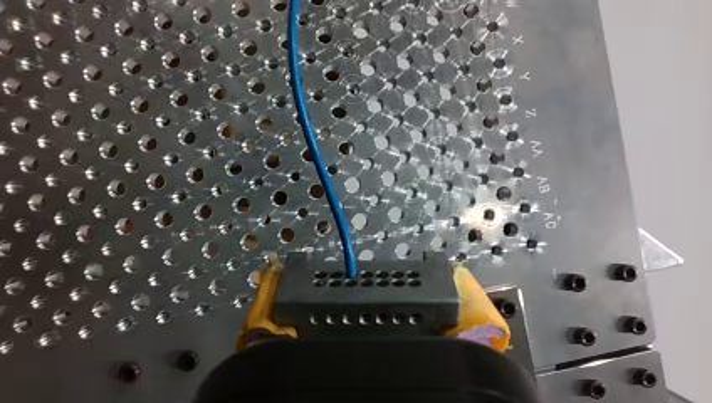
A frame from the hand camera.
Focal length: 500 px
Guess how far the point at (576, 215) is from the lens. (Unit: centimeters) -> 27.9 cm or so.
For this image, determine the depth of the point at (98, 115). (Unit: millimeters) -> Close to 261 mm.
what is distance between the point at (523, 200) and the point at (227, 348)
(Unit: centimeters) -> I'd say 17.7 cm.
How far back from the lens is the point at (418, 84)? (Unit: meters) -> Maybe 0.271 m.
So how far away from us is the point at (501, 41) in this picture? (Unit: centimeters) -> About 27.4 cm.
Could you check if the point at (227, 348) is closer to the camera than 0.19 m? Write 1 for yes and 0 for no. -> 0
